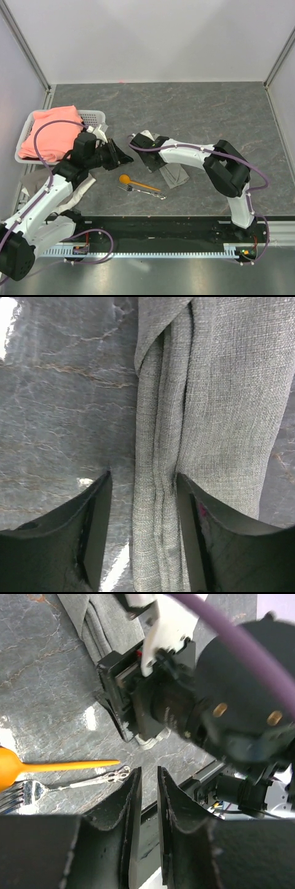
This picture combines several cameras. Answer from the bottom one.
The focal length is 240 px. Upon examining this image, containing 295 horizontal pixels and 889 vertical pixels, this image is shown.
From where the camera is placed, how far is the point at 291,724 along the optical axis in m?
0.093

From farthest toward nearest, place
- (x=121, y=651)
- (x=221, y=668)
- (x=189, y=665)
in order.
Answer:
1. (x=121, y=651)
2. (x=189, y=665)
3. (x=221, y=668)

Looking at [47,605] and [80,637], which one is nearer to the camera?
[47,605]

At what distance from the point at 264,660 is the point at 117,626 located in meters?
0.230

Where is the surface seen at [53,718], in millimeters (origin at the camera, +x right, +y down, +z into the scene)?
(-102, -25, 263)

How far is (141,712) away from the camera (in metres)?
0.197

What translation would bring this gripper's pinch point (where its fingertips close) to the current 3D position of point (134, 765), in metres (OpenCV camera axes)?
(-0.021, 0.018, 0.220)

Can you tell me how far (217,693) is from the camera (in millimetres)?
104

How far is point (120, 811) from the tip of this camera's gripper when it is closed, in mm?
68

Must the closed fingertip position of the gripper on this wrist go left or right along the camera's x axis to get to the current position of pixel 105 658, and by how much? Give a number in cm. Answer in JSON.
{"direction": "left", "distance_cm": 3.3}

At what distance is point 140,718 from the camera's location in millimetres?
204

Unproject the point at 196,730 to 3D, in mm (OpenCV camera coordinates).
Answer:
(35, -8, 170)

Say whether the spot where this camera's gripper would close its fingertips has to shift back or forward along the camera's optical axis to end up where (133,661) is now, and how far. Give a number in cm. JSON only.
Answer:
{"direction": "forward", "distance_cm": 3.6}

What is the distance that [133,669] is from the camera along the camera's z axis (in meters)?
0.178

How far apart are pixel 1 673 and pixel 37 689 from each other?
0.034 m

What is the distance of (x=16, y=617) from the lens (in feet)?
0.731

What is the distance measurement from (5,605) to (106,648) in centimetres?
10.1

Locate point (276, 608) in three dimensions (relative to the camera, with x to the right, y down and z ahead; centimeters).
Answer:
(35.0, -36.0, 64.2)

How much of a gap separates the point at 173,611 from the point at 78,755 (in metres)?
0.200

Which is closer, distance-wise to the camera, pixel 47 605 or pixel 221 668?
pixel 221 668

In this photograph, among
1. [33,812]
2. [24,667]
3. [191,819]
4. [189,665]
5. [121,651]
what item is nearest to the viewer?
[191,819]

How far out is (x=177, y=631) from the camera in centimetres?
16.9

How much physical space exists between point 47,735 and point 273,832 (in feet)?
0.855

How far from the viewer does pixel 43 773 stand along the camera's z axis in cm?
26.3

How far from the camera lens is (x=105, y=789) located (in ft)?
1.091

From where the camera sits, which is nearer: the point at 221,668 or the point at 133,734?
the point at 221,668

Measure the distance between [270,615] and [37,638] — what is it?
21.7cm
